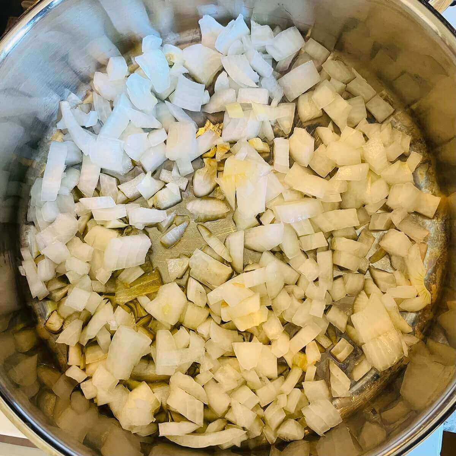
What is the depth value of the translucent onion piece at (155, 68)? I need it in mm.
Around 274 mm
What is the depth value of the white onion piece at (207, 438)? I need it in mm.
Around 249 mm
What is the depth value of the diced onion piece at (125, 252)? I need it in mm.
Around 264 mm
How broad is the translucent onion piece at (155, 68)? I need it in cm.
Around 1.2 cm
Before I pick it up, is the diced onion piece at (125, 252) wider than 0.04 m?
No
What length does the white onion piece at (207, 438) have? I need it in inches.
Around 1.4 in
